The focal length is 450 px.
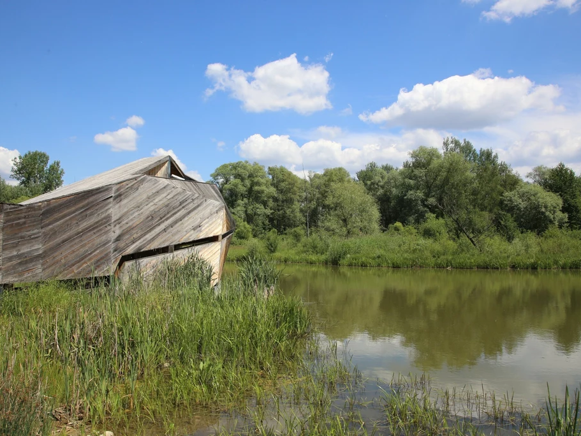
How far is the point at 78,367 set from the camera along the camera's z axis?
15.1ft

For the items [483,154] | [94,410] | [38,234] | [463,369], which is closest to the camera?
[94,410]

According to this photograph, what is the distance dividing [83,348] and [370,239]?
944 inches

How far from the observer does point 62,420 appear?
4164 millimetres

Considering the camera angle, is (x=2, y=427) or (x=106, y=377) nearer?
(x=2, y=427)

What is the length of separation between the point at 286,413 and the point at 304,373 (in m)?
1.34

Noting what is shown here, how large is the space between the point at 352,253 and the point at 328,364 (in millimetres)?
20115

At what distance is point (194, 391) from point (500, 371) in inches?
181

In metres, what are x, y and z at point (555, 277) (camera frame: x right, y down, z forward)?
(10.98, 2.46, 19.05)

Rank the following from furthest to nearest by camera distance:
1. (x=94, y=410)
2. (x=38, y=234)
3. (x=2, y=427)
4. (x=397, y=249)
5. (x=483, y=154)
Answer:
(x=483, y=154), (x=397, y=249), (x=38, y=234), (x=94, y=410), (x=2, y=427)

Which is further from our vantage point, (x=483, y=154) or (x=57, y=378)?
(x=483, y=154)

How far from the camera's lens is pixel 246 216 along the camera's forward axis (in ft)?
130

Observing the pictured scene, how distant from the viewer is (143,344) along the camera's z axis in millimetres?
5147

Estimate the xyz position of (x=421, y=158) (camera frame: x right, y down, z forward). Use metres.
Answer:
(11.15, -5.07, 38.91)

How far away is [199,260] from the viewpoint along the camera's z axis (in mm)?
9630

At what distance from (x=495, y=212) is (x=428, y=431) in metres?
24.2

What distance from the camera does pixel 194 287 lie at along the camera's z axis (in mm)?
7740

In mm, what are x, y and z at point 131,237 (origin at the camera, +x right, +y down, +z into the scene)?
(-3341, 401, 9343)

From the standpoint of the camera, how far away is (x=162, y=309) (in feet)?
21.0

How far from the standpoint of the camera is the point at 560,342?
29.0 feet

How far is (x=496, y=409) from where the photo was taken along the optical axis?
16.6ft

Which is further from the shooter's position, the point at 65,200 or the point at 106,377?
the point at 65,200

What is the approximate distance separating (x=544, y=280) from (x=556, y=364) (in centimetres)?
1229
